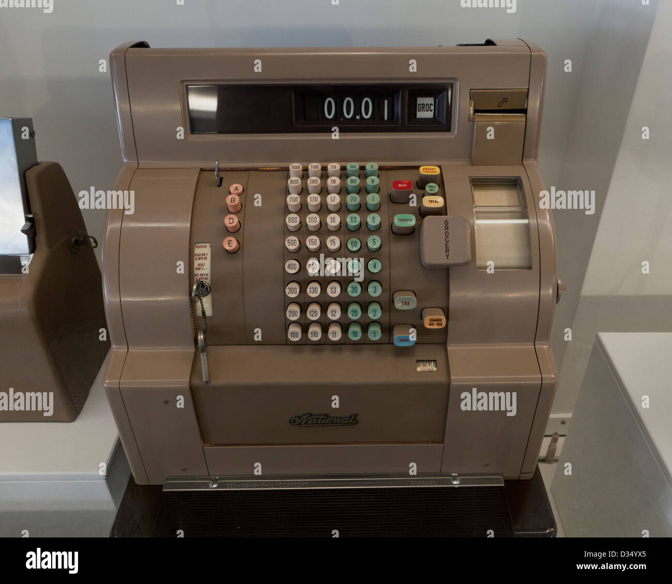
Which of the 0 0.0 1 number display near (349, 108) and the digital number display near (318, 107) is the physically bigger object? The digital number display
Please work out how wide the beige metal casing near (254, 302) is. 17.1 inches
What's the length of the vector from the 0 0.0 1 number display near (349, 108) to the glass panel near (503, 237)? 8.1 inches
Please, the length of the dark base platform near (338, 510)? 17.1 inches
3 inches: is the glass panel near (503, 237) wider than that? Return a boolean. False
For this image, determine the depth of the 0 0.0 1 number display near (349, 108). 31.0 inches
What's the distance from my viewpoint to the glass panel near (503, 237)? 29.5 inches
